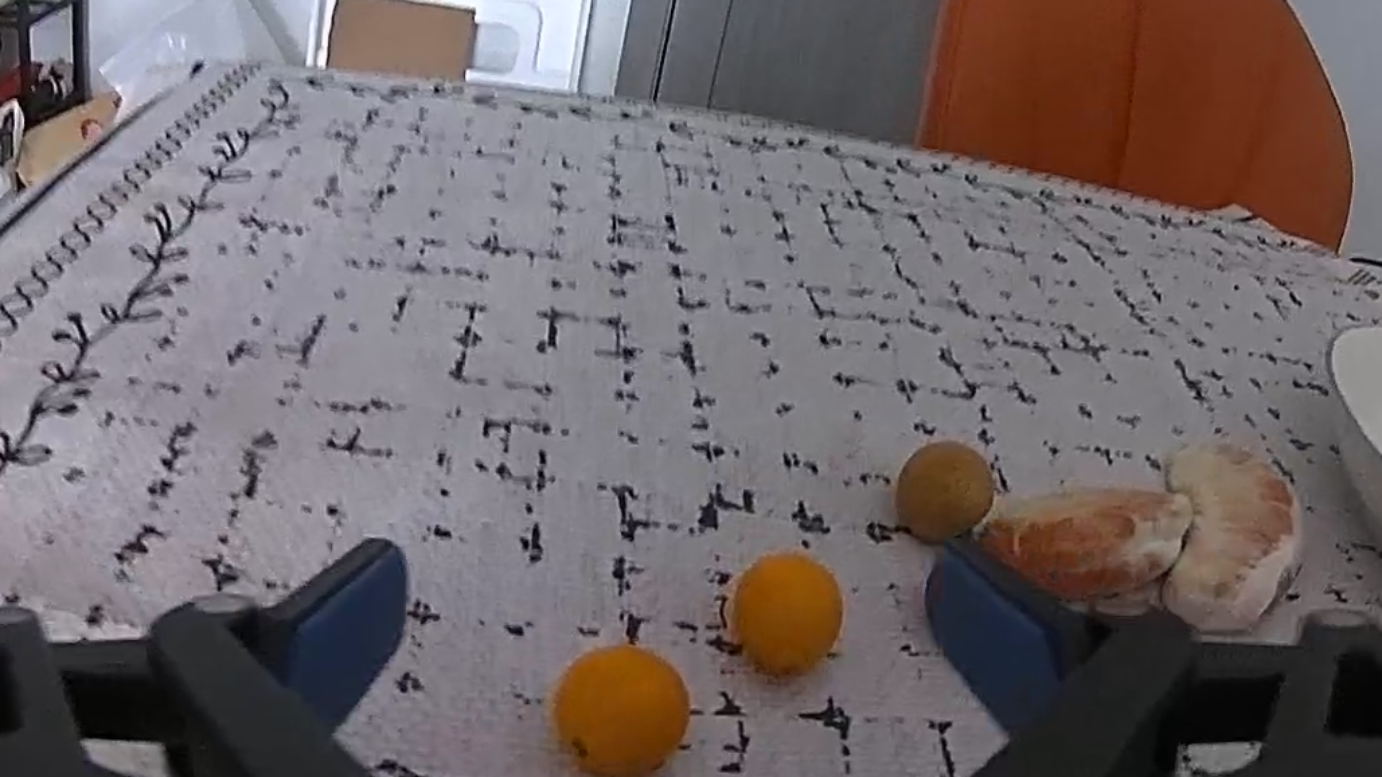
[request] Turning the image 90 degrees clockwise, in which half would the brown round fruit at 943,489 land, bottom or top?
1: top 2: bottom
[reply] 2
[request] A scan reads the image's pixels row by row starting from the top. Which does it reach first, the small orange fruit at 621,709 or the brown round fruit at 943,489?
1: the brown round fruit 2: the small orange fruit
[reply] 1
[request] Which should a helper touch first if told to work through the objects from left to right in this photo, the small orange fruit at 621,709 or the brown round fruit at 943,489?
1: the small orange fruit 2: the brown round fruit
[reply] 1
